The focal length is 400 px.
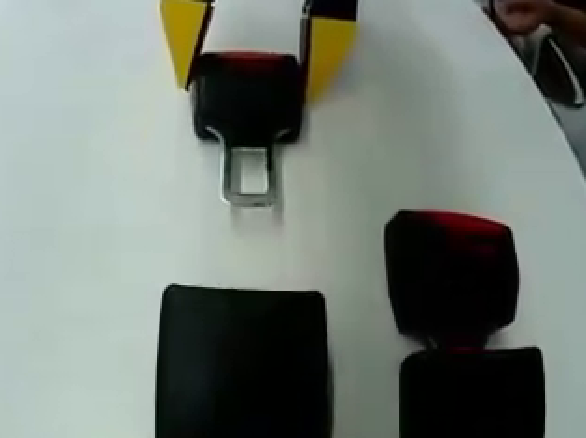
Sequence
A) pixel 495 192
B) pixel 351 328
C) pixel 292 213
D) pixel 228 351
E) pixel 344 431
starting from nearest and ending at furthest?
pixel 228 351 → pixel 344 431 → pixel 351 328 → pixel 292 213 → pixel 495 192

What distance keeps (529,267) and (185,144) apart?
181 millimetres

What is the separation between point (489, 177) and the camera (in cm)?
20.2

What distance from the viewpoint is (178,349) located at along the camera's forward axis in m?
0.102

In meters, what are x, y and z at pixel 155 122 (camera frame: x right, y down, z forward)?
(-0.066, -0.050, 0.185)

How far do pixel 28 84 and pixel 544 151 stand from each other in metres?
0.330

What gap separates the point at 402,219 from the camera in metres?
0.154

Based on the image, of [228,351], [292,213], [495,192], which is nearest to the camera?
[228,351]

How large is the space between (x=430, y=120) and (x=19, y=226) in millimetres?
220

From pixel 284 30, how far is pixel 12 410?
257 millimetres

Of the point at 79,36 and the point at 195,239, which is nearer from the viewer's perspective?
the point at 195,239

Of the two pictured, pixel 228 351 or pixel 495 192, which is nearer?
pixel 228 351

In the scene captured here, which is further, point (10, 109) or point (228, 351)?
point (10, 109)

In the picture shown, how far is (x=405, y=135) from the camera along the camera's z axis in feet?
0.672

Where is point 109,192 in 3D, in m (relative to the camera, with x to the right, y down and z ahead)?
(-0.080, -0.013, 0.161)

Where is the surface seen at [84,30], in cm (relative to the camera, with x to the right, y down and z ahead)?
(-13.4, -13.7, 22.4)

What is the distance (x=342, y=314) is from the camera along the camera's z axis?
0.150 metres

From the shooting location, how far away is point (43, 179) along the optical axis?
0.161 meters

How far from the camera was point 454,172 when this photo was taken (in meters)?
0.198

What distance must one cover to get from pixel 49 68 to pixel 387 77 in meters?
0.208

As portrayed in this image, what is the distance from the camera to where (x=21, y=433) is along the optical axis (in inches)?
4.14

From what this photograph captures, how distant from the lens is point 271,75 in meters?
0.181

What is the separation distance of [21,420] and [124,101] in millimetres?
162
